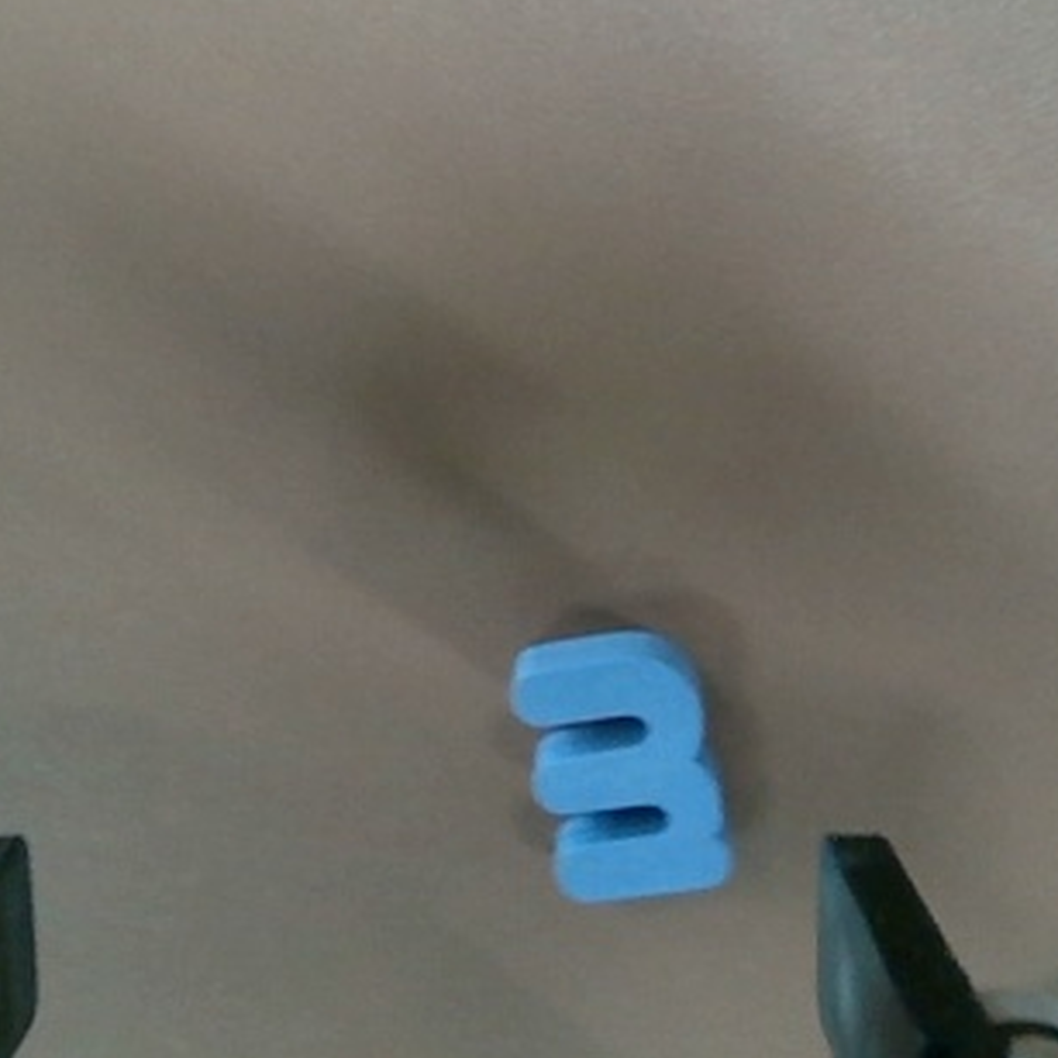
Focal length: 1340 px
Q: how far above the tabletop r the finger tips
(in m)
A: 0.021 m.
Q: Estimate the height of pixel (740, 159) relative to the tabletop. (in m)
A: 0.000 m.
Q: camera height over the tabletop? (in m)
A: 0.160 m.
